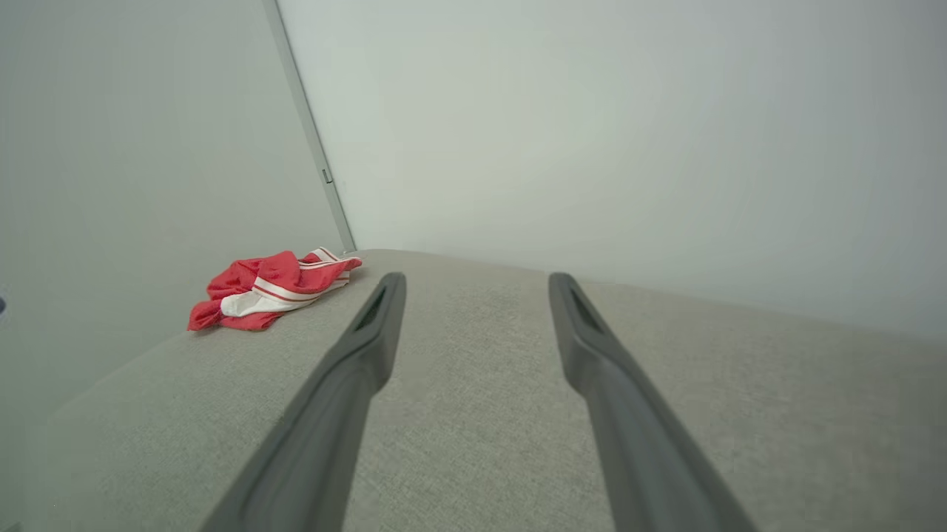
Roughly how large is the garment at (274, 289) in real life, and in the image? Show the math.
Actual size ≈ 20.1 cm
Edges: (194, 306), (348, 275)
Size in the image = √((348 - 194)² + (306 - 275)²) = 157 px
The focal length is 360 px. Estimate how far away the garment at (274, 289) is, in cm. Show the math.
Distance = focal length × actual size / size in the image = 360 × 20.1 / 157 = 46.1 cm
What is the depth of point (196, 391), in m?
0.34
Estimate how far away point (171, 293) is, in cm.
70.5
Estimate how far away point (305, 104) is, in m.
0.85
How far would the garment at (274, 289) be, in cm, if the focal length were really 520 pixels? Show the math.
Distance = focal length × actual size / size in the image = 520 × 20.1 / 157 = 66.6 cm
